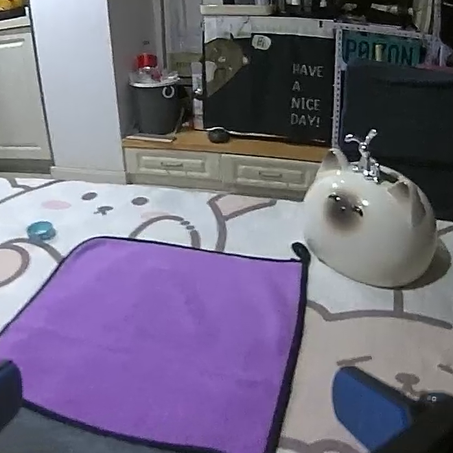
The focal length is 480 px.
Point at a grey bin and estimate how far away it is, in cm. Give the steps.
Pixel: (159, 104)
Edge pixels: (134, 110), (182, 107)
Apparent span = √((182 - 134)² + (110 - 107)²) = 48 px
Actual span ≈ 24.1 cm
Depth = focal length × actual span / apparent span = 480 × 24.1 / 48 = 241.0 cm
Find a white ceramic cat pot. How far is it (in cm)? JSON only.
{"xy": [371, 227], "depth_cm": 48.9}
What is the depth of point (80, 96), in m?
2.313
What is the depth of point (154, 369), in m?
0.434
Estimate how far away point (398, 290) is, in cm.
50.9
